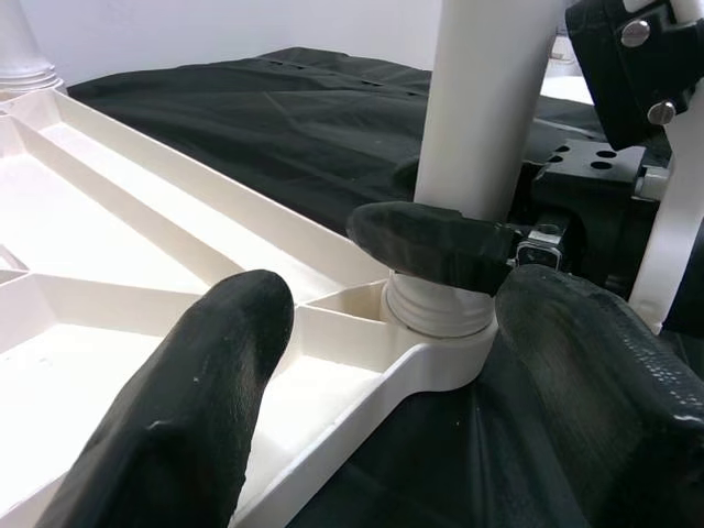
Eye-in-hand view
Calculate the distance from pixel (304, 366) to pixel (394, 245). Give it in meters.
Answer: 0.068
Which object, pixel (558, 252) or pixel (372, 355), has more distance to the camera?
Answer: pixel (372, 355)
Find the distance between pixel (462, 410) and pixel (558, 252). Give it in meters.
Answer: 0.087
